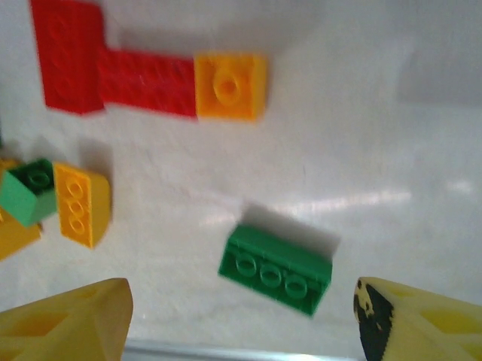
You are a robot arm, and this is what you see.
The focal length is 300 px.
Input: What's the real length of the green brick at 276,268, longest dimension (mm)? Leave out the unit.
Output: 63
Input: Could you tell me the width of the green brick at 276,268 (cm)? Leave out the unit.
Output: 3.5
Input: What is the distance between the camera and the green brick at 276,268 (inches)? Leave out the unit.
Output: 6.9
